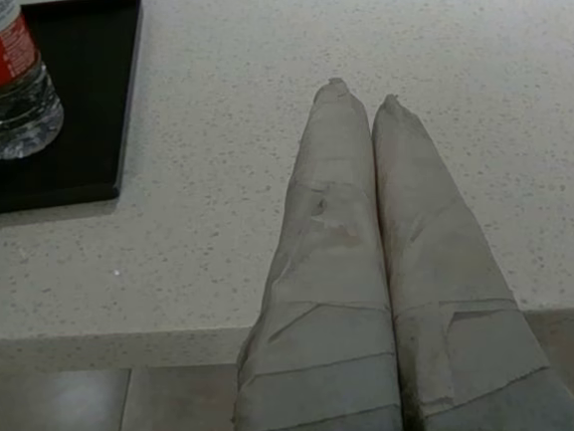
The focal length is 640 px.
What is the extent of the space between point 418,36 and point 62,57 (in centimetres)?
29.6

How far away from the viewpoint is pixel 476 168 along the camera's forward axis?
0.42 meters

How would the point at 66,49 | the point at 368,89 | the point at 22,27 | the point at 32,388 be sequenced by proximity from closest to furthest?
the point at 22,27 → the point at 368,89 → the point at 66,49 → the point at 32,388

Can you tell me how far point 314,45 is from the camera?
0.52m

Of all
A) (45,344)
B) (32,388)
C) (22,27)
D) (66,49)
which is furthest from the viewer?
(32,388)

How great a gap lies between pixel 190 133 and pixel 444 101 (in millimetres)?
186

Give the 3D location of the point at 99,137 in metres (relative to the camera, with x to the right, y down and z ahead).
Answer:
(-0.133, -0.056, 0.461)

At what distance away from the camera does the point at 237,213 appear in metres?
0.41

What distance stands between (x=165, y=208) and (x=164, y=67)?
0.508ft

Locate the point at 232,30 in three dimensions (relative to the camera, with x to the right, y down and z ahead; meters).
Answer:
(-0.046, -0.159, 0.546)

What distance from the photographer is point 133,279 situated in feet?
1.25

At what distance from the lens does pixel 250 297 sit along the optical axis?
0.37 m

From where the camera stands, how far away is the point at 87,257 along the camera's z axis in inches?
15.54

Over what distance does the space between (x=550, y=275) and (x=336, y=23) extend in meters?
0.29

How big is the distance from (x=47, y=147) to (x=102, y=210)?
78mm

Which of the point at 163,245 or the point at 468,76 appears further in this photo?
the point at 468,76

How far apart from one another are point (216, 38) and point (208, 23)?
2.5cm

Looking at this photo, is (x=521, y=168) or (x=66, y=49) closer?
(x=521, y=168)

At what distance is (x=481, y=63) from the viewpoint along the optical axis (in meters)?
0.49

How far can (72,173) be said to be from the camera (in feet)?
1.44

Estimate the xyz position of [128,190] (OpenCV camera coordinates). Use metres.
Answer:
(-0.103, -0.017, 0.429)

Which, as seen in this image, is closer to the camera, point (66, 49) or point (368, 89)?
point (368, 89)

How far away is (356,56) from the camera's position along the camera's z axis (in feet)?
1.67
